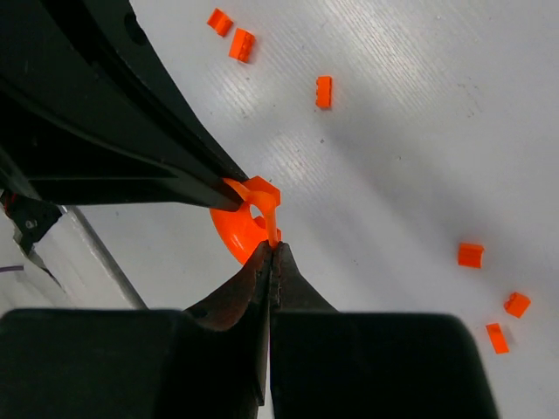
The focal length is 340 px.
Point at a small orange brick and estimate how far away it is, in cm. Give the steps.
Position in the image: (517, 305)
Opposite edges: (510, 313), (522, 295)
Span in pixels = sqrt((522 - 510)^2 + (313 - 295)^2) = 22 px
Actual span ≈ 1.6 cm
Distance from the camera = focal length * actual span / span in pixels = 340 * 1.6 / 22 = 24.7 cm
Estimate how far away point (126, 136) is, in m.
0.102
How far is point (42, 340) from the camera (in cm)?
3.2
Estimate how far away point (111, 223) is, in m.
0.395
